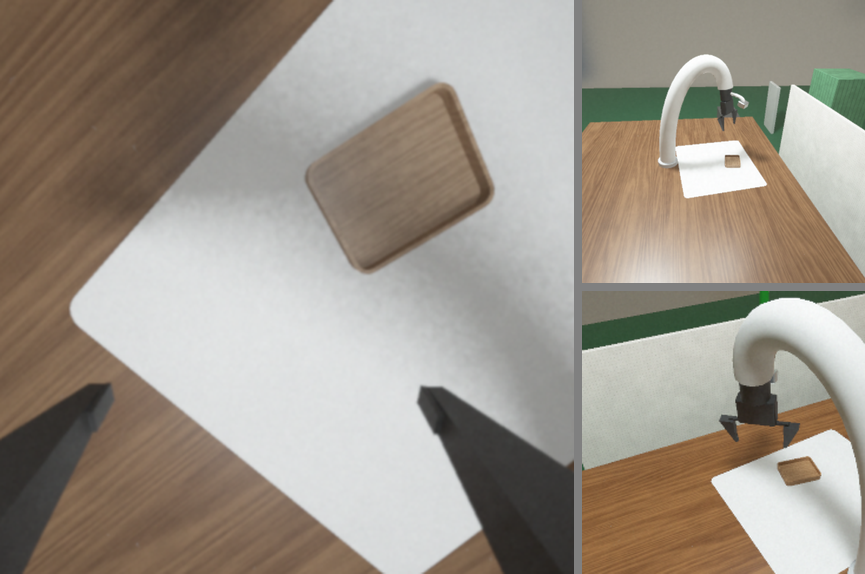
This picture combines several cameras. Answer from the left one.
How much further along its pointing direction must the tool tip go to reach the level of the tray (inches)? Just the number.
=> 5.8
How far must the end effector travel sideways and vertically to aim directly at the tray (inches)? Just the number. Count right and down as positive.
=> [3.2, -2.0]
